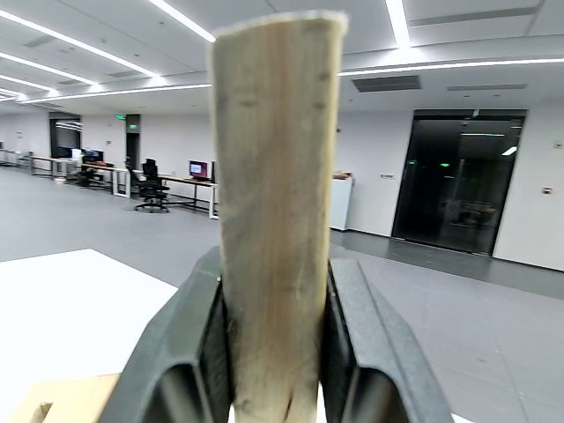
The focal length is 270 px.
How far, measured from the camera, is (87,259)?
0.697 m

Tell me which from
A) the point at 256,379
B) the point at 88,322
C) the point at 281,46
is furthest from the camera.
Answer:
the point at 88,322

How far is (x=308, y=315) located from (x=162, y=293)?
1.879ft

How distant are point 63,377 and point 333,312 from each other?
408 millimetres

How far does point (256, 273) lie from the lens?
0.199 ft

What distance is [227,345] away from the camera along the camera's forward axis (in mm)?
67

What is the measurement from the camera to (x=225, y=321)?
0.215 feet

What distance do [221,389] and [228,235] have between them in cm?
3.7

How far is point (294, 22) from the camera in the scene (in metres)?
0.047

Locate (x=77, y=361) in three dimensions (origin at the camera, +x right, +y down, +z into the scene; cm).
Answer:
(-26.5, 17.6, 34.7)

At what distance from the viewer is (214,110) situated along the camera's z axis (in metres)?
0.054

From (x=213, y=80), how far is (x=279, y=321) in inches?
2.13

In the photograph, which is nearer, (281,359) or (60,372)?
(281,359)

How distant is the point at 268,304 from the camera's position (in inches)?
2.45

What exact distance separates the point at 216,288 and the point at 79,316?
517mm

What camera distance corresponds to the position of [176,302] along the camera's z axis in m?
0.062

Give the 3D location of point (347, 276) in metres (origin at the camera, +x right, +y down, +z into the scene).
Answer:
(0.017, 0.013, 0.070)

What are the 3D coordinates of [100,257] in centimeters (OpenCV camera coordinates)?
(-48.3, 8.2, 71.4)

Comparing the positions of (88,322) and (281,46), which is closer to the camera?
(281,46)

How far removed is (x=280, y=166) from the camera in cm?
5.4

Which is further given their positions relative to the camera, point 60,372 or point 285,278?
point 60,372

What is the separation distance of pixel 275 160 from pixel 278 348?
0.045 m

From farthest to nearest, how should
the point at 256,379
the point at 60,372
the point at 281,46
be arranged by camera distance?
the point at 60,372 > the point at 256,379 > the point at 281,46
